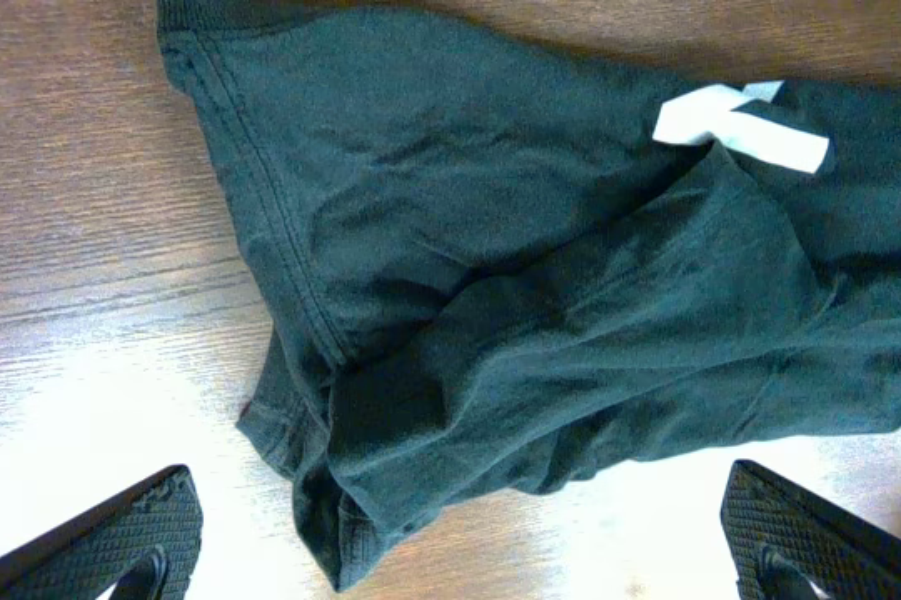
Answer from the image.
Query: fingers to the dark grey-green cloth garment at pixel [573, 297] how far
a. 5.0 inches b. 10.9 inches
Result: a. 5.0 inches
